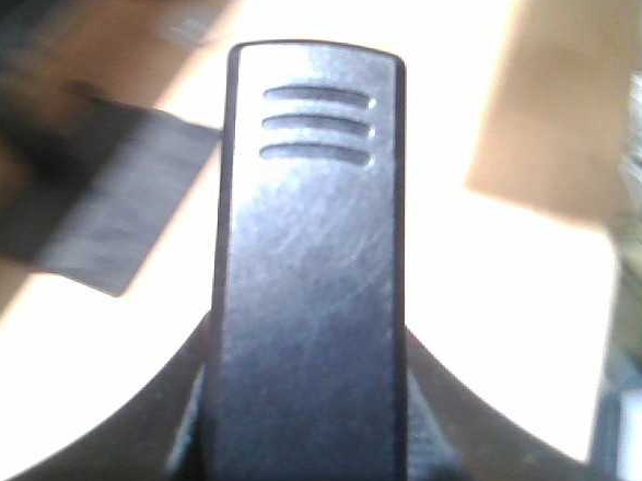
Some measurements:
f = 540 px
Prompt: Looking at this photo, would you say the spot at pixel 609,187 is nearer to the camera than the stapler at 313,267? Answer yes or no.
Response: no

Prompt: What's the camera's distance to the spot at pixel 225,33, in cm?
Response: about 52.8 cm

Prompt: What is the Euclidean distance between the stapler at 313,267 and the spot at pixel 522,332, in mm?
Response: about 274 mm

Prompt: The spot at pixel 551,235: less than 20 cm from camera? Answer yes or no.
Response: no

